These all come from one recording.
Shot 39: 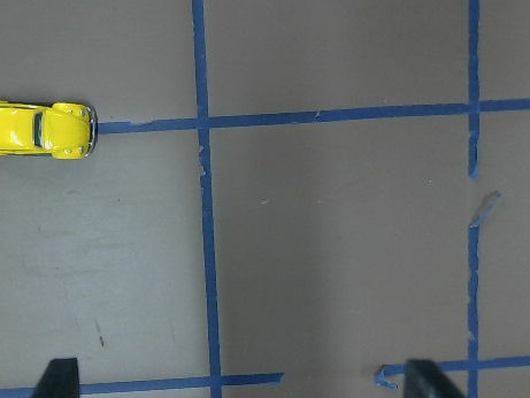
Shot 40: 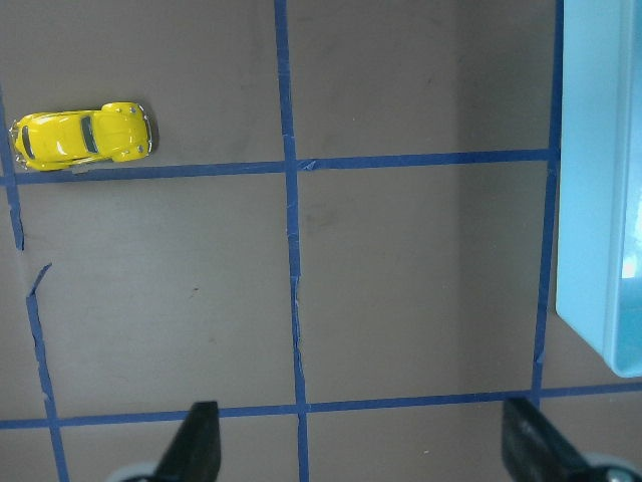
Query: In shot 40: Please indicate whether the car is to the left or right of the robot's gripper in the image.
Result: Left
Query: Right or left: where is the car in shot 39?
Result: Left
